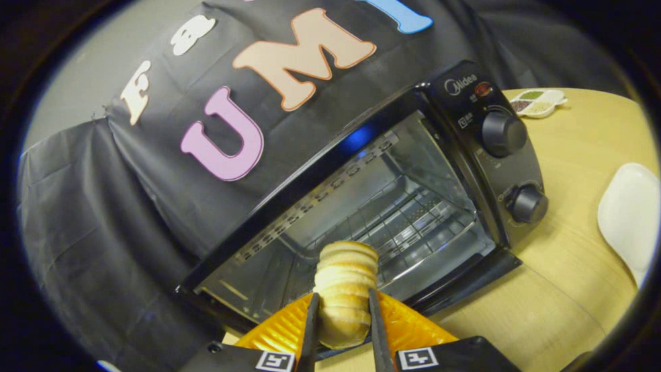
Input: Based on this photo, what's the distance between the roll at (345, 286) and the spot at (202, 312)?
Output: around 157 millimetres
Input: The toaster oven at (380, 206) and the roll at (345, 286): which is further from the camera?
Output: the toaster oven
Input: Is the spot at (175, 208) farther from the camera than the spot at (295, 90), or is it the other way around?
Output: the spot at (175, 208)
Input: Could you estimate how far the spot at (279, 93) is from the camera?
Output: around 586 millimetres
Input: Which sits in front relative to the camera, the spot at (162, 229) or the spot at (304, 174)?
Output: the spot at (304, 174)
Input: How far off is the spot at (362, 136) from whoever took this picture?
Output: around 137 millimetres
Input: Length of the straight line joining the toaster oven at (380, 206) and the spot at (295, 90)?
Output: around 461 millimetres
